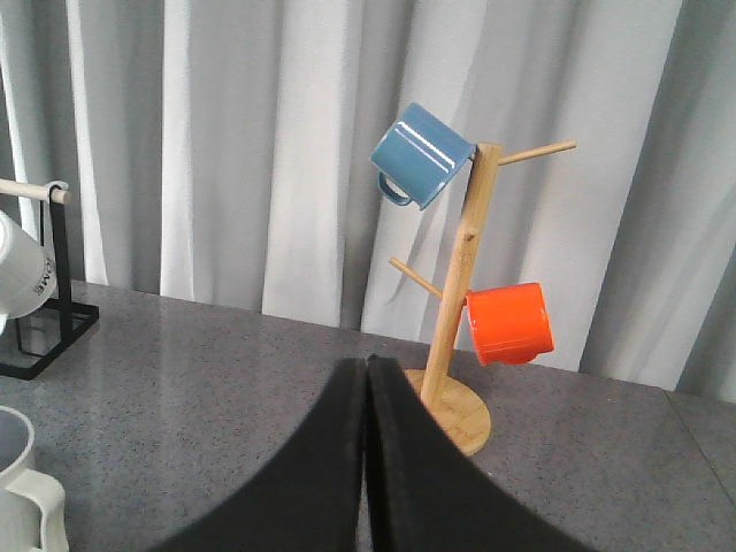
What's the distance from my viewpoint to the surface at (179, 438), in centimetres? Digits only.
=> 51.9
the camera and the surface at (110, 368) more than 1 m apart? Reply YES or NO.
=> NO.
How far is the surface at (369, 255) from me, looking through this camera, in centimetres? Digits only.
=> 72.4
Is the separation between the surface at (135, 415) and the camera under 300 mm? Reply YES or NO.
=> NO.
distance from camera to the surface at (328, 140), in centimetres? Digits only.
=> 63.7
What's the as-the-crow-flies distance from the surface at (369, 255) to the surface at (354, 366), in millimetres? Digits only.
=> 618
